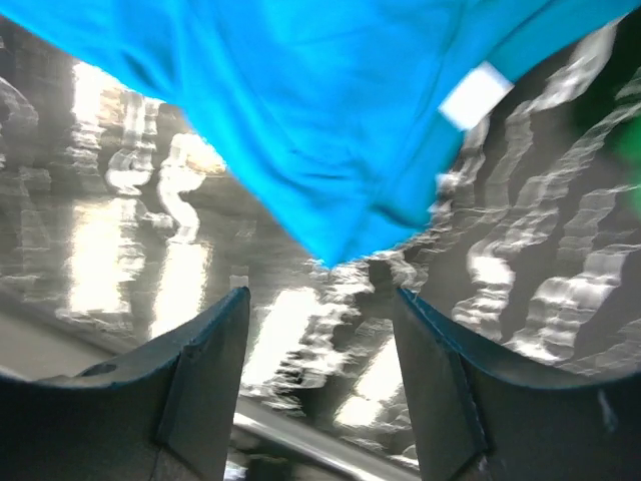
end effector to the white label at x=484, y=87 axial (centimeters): 11.2
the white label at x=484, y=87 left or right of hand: right
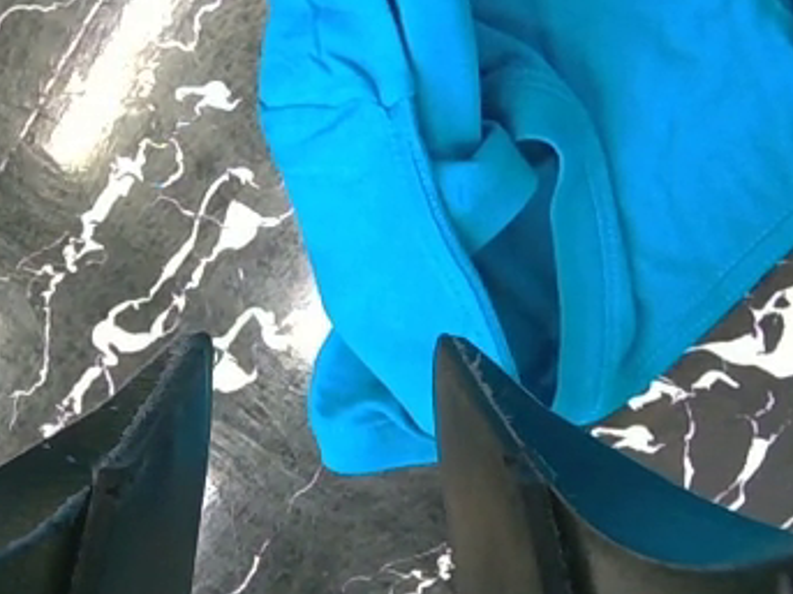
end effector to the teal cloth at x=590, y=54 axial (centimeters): 14.0
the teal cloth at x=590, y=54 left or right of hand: right
